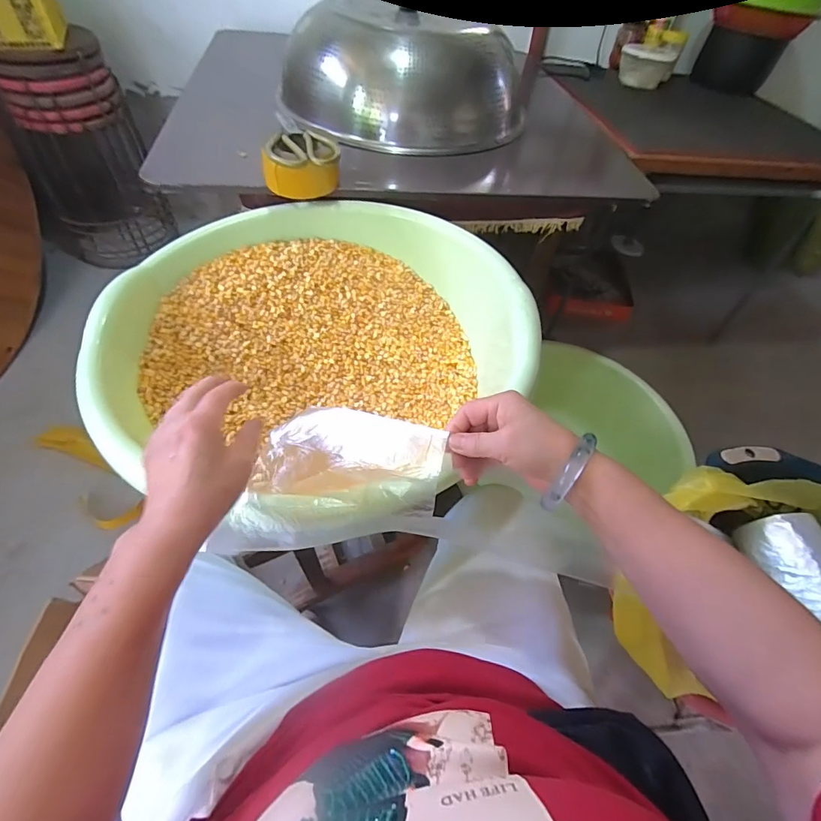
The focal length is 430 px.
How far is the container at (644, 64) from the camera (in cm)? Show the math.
Edge pixels: (619, 65), (675, 65)
Physical span ≈ 17.1 cm
Apparent span = 675 - 619 = 56 px
Distance from the camera = focal length · physical span / apparent span = 430 · 17.1 / 56 = 131.3 cm
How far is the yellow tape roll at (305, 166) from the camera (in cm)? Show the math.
Edge pixels: (261, 166), (339, 166)
Physical span ≈ 12.6 cm
Apparent span = 339 - 261 = 78 px
Distance from the camera = focal length · physical span / apparent span = 430 · 12.6 / 78 = 69.5 cm
